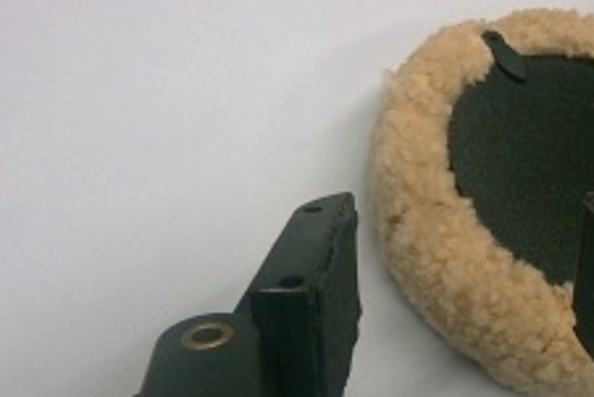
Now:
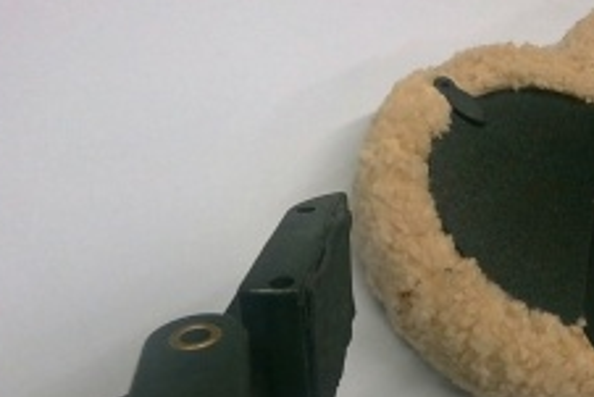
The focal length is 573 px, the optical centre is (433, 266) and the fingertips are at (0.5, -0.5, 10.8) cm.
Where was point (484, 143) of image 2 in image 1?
[519, 99]
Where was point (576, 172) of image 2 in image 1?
out of view
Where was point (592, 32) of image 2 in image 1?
out of view
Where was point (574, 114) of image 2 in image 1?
out of view
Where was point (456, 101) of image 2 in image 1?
[500, 55]
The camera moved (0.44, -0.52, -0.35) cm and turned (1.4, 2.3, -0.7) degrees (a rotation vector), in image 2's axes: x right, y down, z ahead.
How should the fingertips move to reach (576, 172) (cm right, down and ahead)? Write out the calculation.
In image 1: out of view, so can't triangulate
Depth ≈ 18.2 cm
Right of the camera = (x - centre x) · depth / focal length = (576 - 433) · 18.2 / 573 = 4.5 cm
Down from the camera = (y - centre y) · depth / focal length = (172 - 266) · 18.2 / 573 = -3.0 cm
Offset = (right, down, depth) - fingertips = (4.5, -3.0, 18.2) - (0.5, -0.5, 10.8) = (4.0, -2.5, 7.4) cm
Would the fingertips close on that exact spot? no
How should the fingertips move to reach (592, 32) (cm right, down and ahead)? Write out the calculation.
In image 1: out of view, so can't triangulate
Depth ≈ 21.9 cm
Right of the camera = (x - centre x) · depth / focal length = (592 - 433) · 21.9 / 573 = 6.1 cm
Down from the camera = (y - centre y) · depth / focal length = (32 - 266) · 21.9 / 573 = -8.9 cm
Offset = (right, down, depth) - fingertips = (6.1, -8.9, 21.9) - (0.5, -0.5, 10.8) = (5.6, -8.4, 11.1) cm
Would the fingertips close on that exact spot? no
